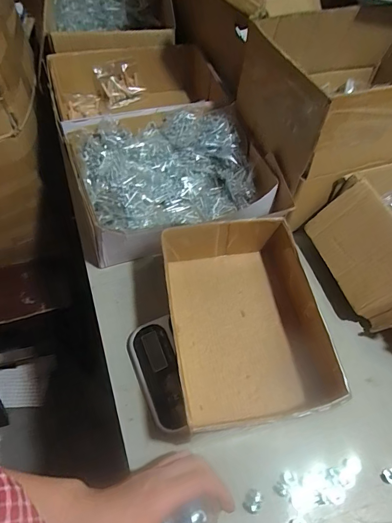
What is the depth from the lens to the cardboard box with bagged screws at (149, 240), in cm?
59.6
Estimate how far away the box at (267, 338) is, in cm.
45.8
